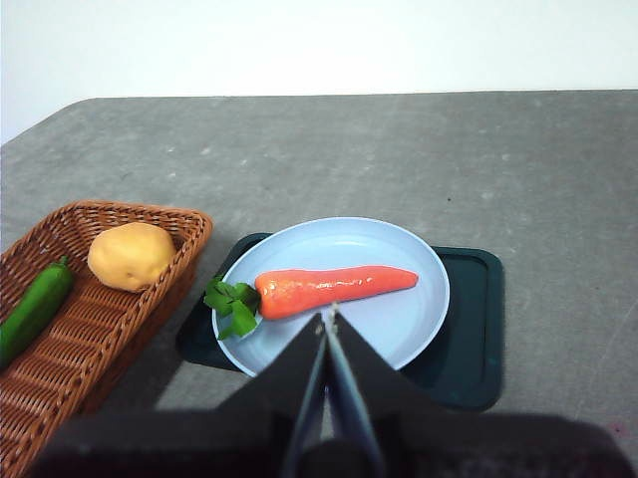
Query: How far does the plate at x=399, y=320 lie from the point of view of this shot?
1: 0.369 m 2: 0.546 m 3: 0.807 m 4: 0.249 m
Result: 1
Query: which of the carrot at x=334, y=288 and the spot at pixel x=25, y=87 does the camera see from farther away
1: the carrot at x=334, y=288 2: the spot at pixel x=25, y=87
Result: 2
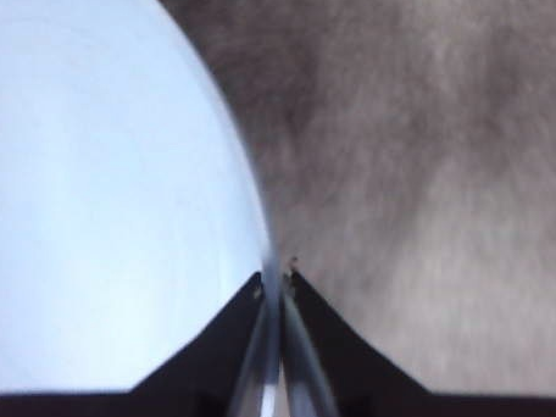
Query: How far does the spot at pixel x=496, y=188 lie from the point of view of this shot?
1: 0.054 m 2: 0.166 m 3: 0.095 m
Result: 2
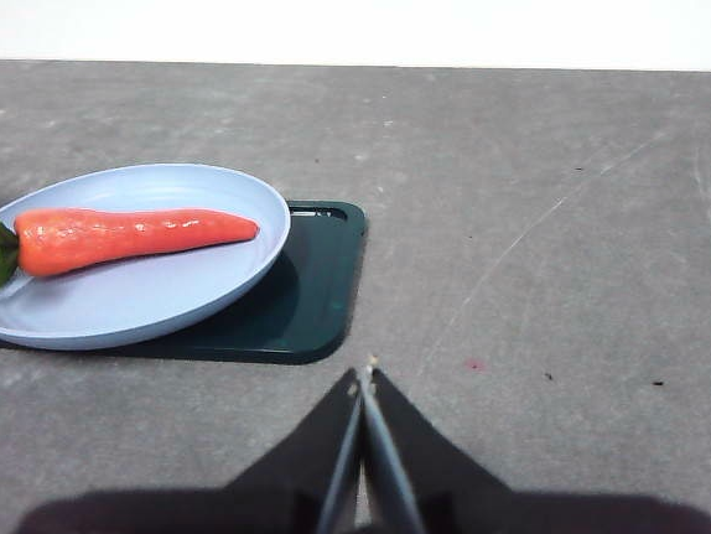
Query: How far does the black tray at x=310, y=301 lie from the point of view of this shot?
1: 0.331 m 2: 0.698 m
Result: 1
